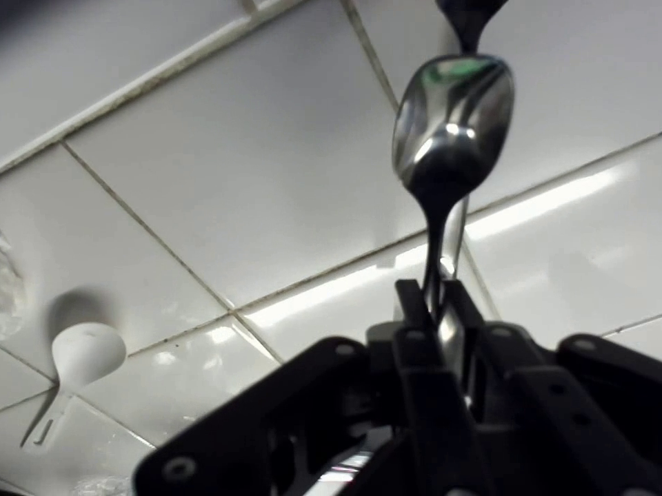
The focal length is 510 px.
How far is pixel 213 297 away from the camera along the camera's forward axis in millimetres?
241

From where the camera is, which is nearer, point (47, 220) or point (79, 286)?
point (47, 220)

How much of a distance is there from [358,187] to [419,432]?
0.429 ft

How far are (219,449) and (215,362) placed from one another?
7.62 inches

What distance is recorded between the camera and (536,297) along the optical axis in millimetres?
252

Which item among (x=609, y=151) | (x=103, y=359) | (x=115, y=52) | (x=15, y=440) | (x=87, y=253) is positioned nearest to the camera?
(x=115, y=52)

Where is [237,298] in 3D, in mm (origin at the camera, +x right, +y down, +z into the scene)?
(-45, 24, 242)

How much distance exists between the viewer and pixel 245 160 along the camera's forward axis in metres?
0.193

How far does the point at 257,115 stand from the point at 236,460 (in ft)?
0.417

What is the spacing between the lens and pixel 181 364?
0.274 m

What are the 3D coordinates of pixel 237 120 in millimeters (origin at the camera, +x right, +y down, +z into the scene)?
(-33, -46, 182)

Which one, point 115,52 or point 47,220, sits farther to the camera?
point 47,220

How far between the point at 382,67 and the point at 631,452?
5.34 inches

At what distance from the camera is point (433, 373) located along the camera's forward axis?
102 millimetres

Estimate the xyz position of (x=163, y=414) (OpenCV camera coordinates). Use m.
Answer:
(-0.101, 0.101, 0.306)

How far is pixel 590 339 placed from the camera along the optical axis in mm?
120

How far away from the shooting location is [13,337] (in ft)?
0.832

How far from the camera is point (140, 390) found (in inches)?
11.36

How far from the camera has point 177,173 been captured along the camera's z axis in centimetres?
19.6

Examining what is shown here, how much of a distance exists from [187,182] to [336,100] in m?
0.066

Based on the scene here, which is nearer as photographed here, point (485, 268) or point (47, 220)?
point (47, 220)

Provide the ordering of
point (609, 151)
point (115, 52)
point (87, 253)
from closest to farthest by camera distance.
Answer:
1. point (115, 52)
2. point (609, 151)
3. point (87, 253)

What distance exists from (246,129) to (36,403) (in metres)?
0.219
